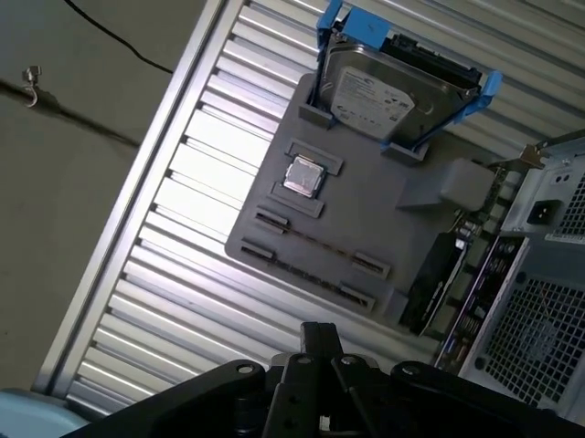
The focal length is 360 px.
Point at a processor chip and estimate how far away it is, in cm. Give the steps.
Pixel: (303, 177)
Opposite edges: (288, 169), (319, 184)
Size in pixels = √((319 − 288)² + (184 − 169)²) = 34 px
Physical size ≈ 3.4 cm
Depth = focal length × physical size ÷ size in pixels = 360 × 3.4 ÷ 34 = 36.0 cm
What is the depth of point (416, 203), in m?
0.305
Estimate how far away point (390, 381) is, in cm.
10.2
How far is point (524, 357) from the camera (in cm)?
26.5
